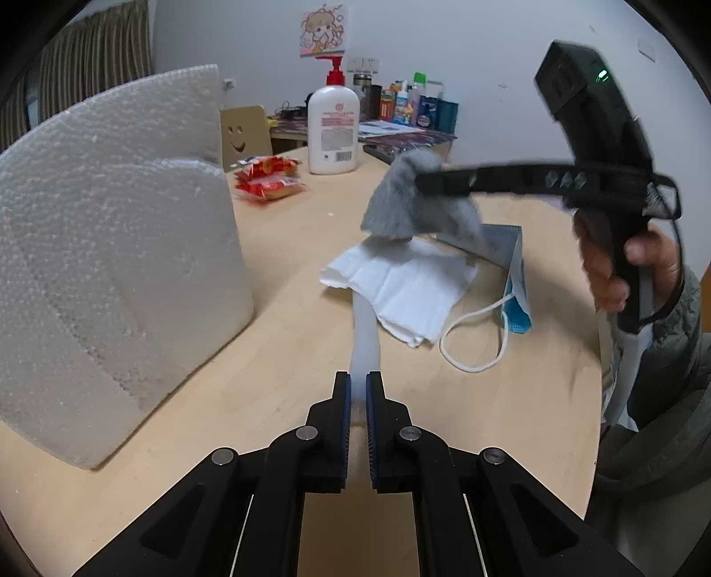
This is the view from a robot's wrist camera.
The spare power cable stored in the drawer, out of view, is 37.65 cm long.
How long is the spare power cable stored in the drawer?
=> The spare power cable is 37.65 cm long.
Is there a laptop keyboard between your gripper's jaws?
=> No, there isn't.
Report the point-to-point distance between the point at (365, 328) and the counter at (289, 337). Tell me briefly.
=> Estimated: 5.0 cm.
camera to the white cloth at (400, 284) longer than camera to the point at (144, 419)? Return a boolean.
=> true
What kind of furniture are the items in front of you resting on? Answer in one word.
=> Table
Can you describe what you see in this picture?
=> A black gripper reaches over a light wooden table with a large white foam piece, a white cloth, a blue face mask, red snack packets and a pump bottle, while a person at the right holds a black handheld device.
